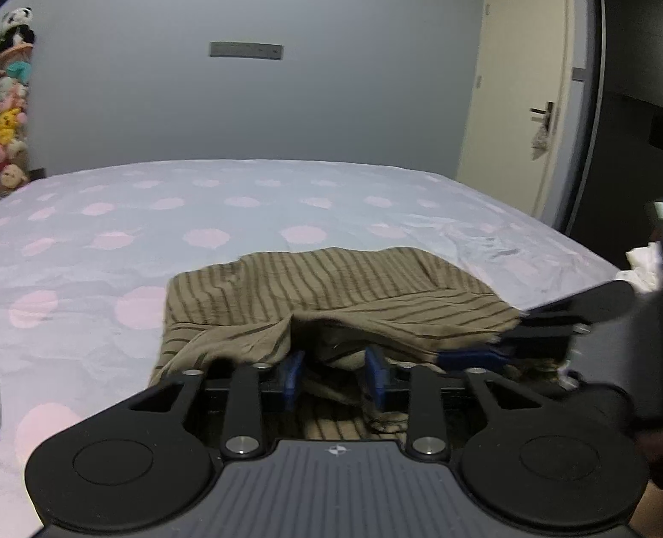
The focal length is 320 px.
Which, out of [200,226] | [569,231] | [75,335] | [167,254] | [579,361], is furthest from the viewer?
[569,231]

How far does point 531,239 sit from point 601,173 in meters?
1.196

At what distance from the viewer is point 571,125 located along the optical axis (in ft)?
4.089

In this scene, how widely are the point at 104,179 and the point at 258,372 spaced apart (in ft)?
2.888

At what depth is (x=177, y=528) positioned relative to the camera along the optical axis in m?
0.035

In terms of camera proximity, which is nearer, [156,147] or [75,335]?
[75,335]

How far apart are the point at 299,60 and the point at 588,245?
1.896m

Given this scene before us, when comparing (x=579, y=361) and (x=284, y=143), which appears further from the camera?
(x=284, y=143)

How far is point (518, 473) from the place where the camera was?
4.4 centimetres

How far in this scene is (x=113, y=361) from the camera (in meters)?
0.202

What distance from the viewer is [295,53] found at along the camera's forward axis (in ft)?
4.874

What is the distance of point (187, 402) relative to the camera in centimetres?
7.2

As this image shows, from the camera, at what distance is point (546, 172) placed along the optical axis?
58.06 inches

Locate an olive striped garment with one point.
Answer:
(335, 282)

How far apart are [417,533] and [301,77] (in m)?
1.912

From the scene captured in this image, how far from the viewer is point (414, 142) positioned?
6.433ft

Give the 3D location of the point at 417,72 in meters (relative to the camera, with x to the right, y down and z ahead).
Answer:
(0.552, -1.284, 1.731)

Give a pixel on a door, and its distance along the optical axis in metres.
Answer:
[514,120], 1.621 metres

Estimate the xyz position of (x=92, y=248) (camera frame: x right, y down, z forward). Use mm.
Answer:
(-341, -33, 358)

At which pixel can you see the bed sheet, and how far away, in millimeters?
[207, 214], 510 millimeters
